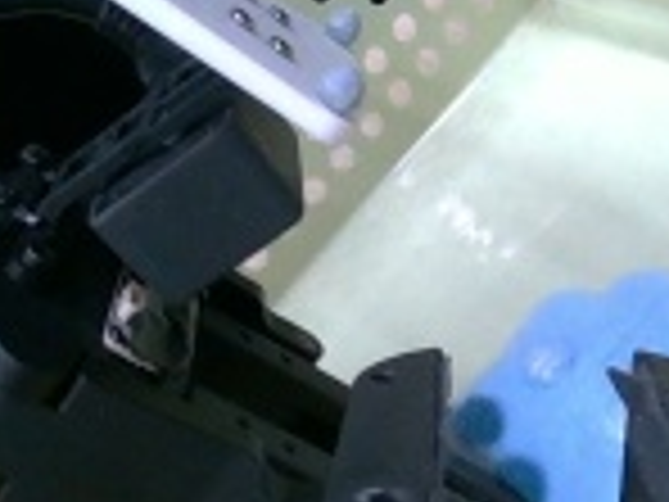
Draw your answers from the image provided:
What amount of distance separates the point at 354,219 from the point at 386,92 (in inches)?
1.74

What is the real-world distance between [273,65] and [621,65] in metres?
0.212

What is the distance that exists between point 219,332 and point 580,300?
0.373 feet

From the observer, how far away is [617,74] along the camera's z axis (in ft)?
1.049

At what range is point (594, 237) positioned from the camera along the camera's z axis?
0.287 meters

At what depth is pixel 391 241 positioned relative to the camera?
33.2cm

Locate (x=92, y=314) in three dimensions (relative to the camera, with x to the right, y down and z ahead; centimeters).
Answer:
(-3.8, 1.1, 16.2)

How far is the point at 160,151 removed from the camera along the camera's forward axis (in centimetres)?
15.6

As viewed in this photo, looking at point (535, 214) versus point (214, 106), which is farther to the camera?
point (535, 214)

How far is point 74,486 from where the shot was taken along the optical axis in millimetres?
155

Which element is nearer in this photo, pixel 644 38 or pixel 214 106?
pixel 214 106

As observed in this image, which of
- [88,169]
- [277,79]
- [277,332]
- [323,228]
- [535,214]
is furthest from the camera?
[323,228]

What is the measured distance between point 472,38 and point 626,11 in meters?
0.053

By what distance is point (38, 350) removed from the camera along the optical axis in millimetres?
149

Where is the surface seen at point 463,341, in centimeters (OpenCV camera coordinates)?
(3.9, 2.7, 29.2)

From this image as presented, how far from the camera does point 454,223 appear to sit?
321mm

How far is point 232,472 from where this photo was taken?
0.530ft

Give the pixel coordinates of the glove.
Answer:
(612, 345)
